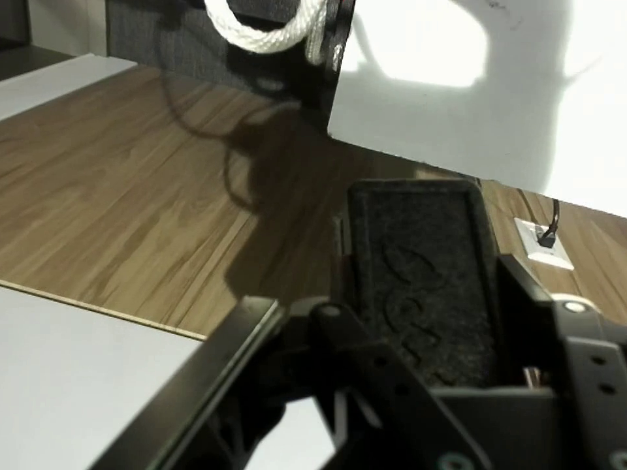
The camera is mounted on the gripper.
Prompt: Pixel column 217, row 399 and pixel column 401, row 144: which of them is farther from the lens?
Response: pixel column 401, row 144

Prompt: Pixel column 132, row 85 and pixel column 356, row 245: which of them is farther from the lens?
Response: pixel column 132, row 85

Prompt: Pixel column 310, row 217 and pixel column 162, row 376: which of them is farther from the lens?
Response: pixel column 310, row 217

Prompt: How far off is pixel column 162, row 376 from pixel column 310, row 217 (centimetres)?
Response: 38.3 cm

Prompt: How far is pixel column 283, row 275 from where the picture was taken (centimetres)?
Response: 65.2 cm

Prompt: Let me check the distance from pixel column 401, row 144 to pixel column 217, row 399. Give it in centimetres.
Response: 32.6 cm

